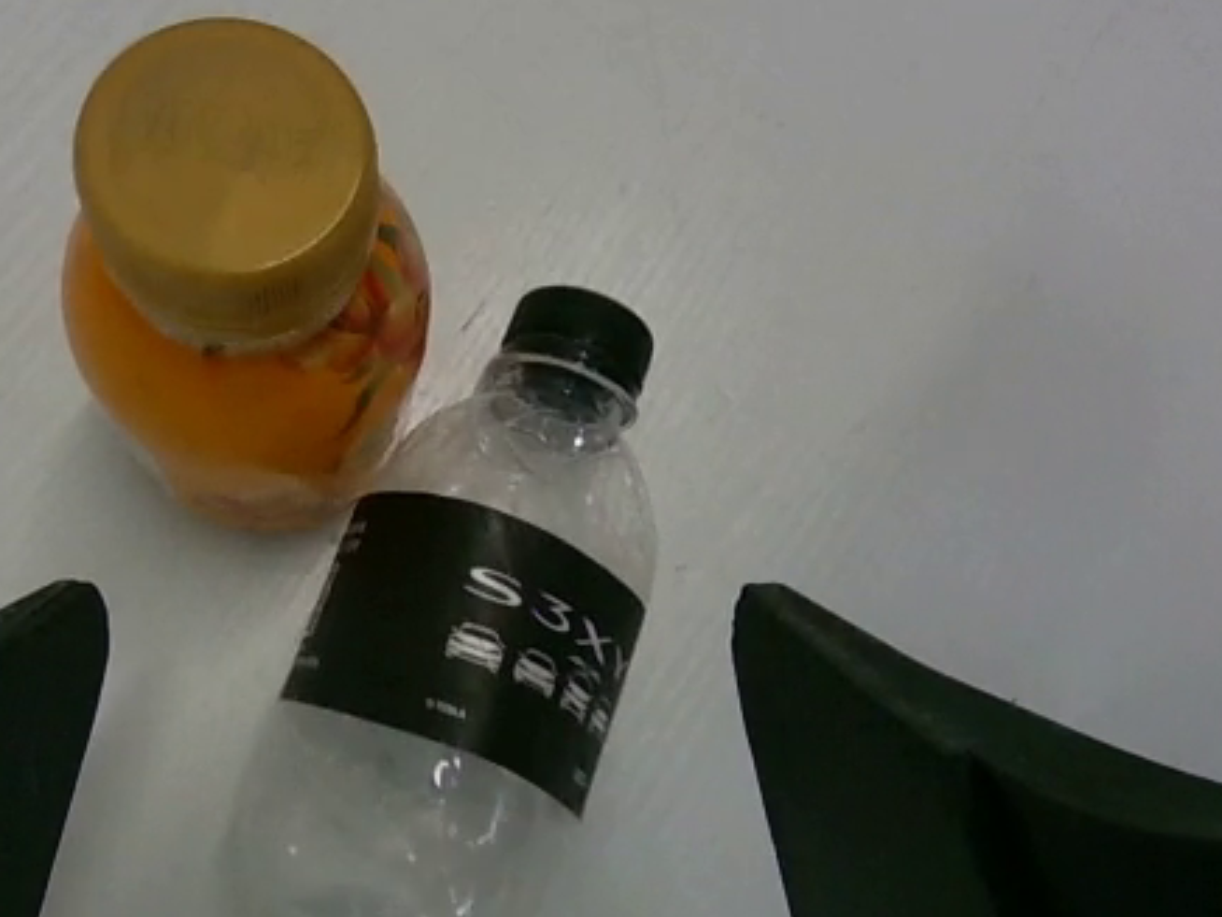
Q: Imagine a barrier running down the left edge of the frame. Which would be nearer to it sideways, the black cap at 578,326 or the gold cap at 222,144? Format: JSON
A: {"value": "the gold cap"}
Q: After a horizontal flip of the picture, which one should I tell a viewer is the leftmost, the black cap at 578,326 or the orange bottle at 242,256? Format: JSON
A: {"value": "the black cap"}
Q: If the camera faces along -z, as in OpenGL, which would have the smaller z coordinate, the orange bottle at 242,256 or the black cap at 578,326? Format: JSON
A: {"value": "the black cap"}
Q: With fake shallow focus locked on the nearest part of the scene, which of the black cap at 578,326 or the gold cap at 222,144 would look softer? Format: JSON
A: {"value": "the black cap"}
